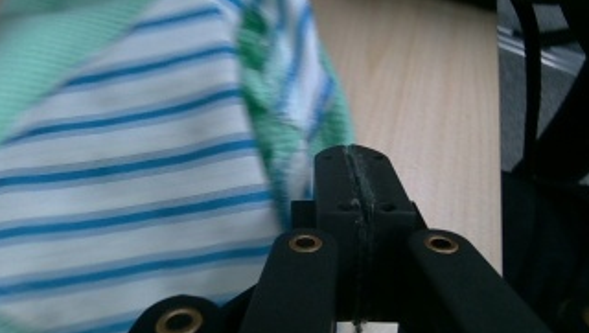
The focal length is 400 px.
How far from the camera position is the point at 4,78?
0.502ft

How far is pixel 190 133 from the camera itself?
133mm

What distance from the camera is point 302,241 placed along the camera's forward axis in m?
0.07

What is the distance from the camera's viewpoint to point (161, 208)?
5.09 inches

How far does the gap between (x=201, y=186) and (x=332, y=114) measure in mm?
60

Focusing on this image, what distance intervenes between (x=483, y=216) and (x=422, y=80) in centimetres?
7.1

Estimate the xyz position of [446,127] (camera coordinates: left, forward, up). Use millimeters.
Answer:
(-71, 182, 18)

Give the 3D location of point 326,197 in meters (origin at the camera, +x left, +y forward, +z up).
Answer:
(-0.007, 0.081, -0.006)

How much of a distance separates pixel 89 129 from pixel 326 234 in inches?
4.19

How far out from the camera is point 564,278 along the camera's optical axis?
0.801ft

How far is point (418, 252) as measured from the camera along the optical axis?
0.07 meters

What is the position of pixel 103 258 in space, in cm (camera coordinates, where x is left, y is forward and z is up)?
(6.1, 13.1, -2.9)

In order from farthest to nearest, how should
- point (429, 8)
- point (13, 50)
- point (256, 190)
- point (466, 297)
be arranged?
point (429, 8)
point (13, 50)
point (256, 190)
point (466, 297)

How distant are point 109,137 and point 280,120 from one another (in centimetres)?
5.8

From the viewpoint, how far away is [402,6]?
0.21 m

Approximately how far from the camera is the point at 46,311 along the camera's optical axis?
123 mm

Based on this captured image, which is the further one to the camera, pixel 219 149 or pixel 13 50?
pixel 13 50

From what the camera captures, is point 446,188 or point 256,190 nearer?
point 256,190

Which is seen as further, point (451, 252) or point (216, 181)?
point (216, 181)

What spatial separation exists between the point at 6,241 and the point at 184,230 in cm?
5.6

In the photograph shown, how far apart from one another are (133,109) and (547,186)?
0.989ft

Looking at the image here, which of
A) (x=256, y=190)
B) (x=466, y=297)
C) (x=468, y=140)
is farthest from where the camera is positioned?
(x=468, y=140)

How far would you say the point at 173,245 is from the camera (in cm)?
12.3
